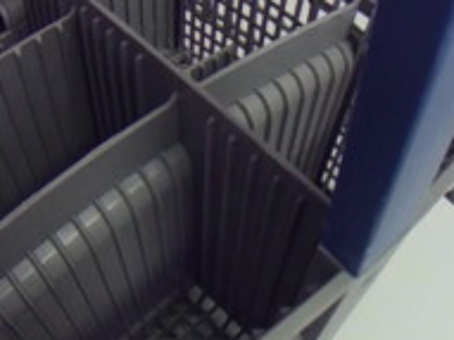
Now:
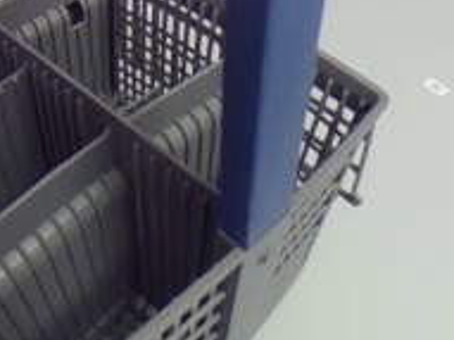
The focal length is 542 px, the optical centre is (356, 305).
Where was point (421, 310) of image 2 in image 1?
out of view
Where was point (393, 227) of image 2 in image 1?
out of view
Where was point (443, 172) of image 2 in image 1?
out of view
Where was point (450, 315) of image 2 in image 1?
out of view
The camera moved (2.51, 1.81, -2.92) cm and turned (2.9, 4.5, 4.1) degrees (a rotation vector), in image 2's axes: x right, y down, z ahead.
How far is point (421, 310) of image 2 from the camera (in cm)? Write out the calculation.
Same point in image 1: out of view, so can't triangulate
Depth by eye ≈ 28.7 cm
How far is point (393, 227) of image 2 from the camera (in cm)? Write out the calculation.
Same point in image 1: out of view, so can't triangulate
Depth by eye ≈ 30.8 cm
